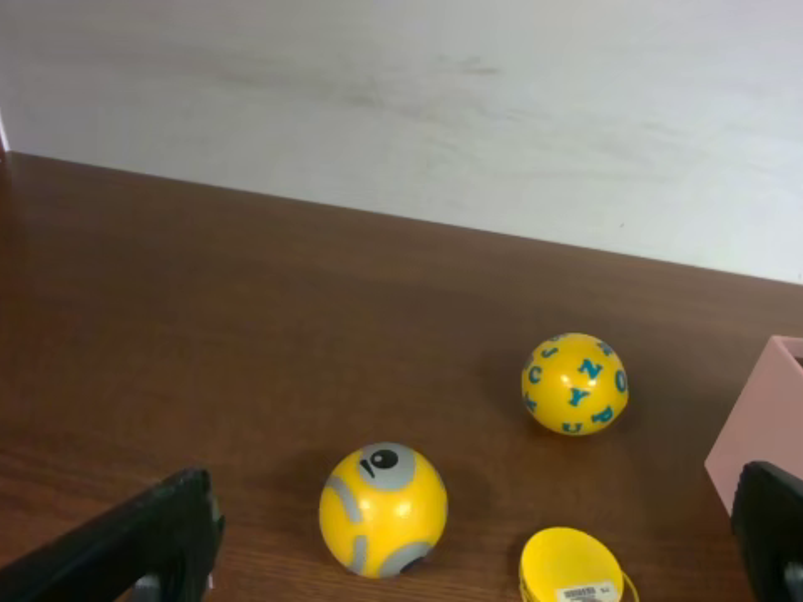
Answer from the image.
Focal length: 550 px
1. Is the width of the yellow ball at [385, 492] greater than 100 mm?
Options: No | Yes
No
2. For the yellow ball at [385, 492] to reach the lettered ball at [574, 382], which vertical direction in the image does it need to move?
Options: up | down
up
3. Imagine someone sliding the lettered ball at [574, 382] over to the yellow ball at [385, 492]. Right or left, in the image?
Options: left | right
left
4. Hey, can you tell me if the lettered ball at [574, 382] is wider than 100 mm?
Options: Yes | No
No
